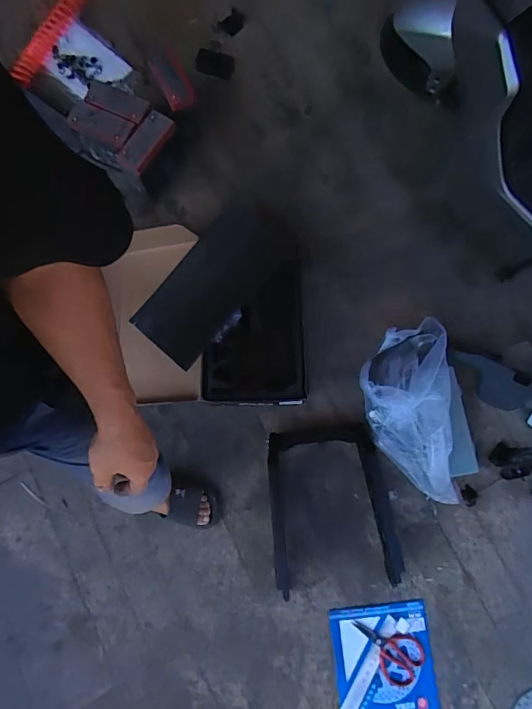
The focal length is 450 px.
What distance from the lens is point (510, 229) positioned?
1.195m

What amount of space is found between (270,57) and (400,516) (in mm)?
1369

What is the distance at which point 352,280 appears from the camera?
4.713 feet

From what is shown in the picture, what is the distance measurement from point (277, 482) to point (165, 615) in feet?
1.367

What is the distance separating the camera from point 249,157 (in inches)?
54.29

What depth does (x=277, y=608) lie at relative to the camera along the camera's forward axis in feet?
3.581

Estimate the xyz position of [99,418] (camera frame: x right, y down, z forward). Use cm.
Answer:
(-17.5, 6.8, 47.0)

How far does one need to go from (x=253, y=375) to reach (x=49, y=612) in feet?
2.490

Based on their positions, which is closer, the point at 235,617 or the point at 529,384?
the point at 235,617

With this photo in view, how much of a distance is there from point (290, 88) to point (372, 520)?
4.136 feet

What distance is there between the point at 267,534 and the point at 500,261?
96.9 centimetres

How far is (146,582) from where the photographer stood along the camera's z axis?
1098 mm

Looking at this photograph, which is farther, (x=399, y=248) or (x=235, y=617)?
(x=399, y=248)

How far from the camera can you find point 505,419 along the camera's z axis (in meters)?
1.205

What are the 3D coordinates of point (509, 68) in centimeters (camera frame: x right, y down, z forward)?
(43.2, -50.8, 80.0)

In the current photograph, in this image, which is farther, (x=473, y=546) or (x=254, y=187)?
(x=254, y=187)

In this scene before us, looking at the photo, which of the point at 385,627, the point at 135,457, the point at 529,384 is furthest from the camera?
the point at 529,384

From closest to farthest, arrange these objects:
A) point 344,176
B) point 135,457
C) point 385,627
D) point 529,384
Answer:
point 135,457 < point 385,627 < point 529,384 < point 344,176

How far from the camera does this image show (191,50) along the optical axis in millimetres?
1364

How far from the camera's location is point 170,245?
1.222m

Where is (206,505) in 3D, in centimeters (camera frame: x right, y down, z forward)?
(-15.3, 38.7, 113.8)

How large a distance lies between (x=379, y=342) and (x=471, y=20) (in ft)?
2.373

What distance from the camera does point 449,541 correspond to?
113.6 centimetres
